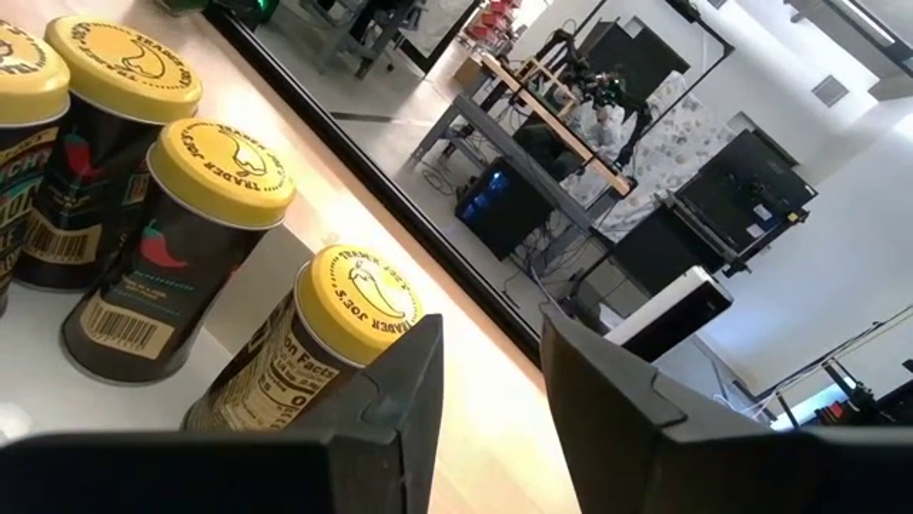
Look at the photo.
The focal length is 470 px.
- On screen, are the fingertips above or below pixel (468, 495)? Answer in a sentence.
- The fingertips appear above pixel (468, 495) in the picture.
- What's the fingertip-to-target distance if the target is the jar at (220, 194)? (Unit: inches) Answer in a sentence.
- The separation between the fingertips and the jar at (220, 194) measures 4.2 inches.
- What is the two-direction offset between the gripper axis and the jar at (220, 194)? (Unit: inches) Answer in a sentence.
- The in-plane displacement from the gripper axis to the jar at (220, 194) amounts to 3.5 inches left and 0.8 inches up.
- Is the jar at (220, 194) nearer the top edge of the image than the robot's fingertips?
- Yes.
